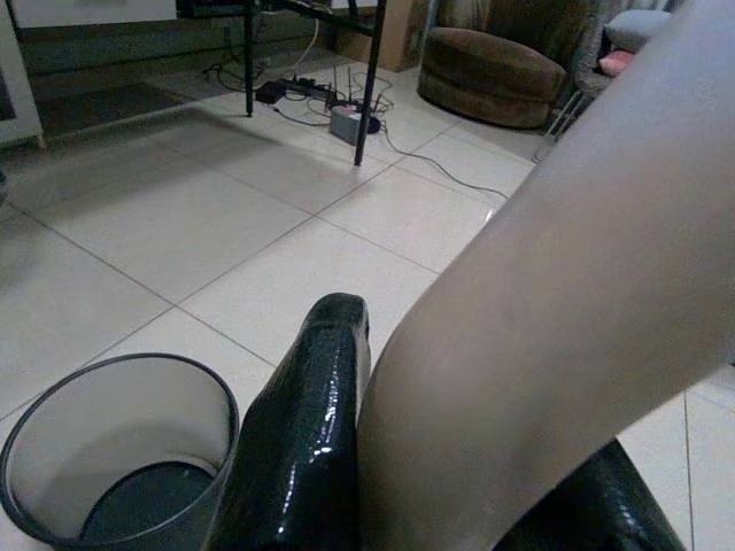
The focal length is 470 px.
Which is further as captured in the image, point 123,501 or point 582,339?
point 123,501

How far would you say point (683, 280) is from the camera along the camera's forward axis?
61mm

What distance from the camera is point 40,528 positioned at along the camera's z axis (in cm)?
47.7

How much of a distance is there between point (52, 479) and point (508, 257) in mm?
659

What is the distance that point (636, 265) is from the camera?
63mm

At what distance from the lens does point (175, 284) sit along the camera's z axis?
1.005 meters

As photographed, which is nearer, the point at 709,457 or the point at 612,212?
the point at 612,212

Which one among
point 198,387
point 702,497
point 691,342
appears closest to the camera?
point 691,342

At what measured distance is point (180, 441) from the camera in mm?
660

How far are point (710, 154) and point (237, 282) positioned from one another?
1.035 meters

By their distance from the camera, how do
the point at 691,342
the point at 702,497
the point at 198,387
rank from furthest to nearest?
the point at 702,497 → the point at 198,387 → the point at 691,342

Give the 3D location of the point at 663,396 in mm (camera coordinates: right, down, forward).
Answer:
(43, 18, 68)

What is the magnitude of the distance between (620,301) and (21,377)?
96.1cm

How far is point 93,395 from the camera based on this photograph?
1.817ft

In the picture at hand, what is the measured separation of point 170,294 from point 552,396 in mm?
1012

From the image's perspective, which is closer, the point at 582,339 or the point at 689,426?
the point at 582,339

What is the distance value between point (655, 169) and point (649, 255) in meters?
0.011

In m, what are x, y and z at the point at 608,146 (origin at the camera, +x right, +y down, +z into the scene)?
(0.034, -0.018, 0.066)

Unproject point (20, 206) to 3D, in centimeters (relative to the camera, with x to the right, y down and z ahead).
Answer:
(-84.2, -15.5, 113.4)

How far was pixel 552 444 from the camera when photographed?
2.74 inches

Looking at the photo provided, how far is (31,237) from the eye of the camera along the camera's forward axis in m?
1.053

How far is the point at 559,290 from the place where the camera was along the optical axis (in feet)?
0.220
